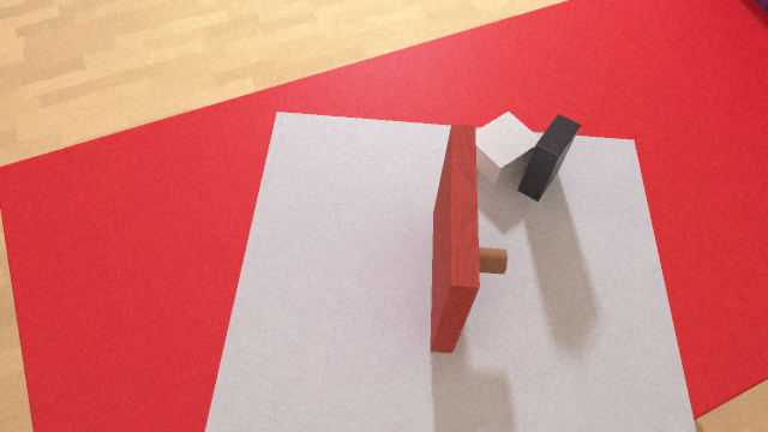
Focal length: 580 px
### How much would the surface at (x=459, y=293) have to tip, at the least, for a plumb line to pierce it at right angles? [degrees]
approx. 90°

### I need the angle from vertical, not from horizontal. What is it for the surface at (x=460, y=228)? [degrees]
approx. 90°

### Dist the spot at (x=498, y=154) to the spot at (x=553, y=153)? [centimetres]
approx. 7 cm

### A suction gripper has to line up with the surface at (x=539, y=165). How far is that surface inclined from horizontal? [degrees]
approx. 90°

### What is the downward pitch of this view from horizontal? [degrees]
approx. 57°

